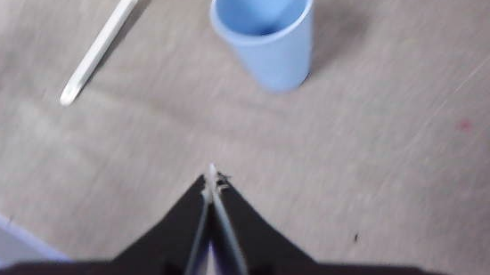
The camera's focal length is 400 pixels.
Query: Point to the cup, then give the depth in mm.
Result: 267,24, 403 mm
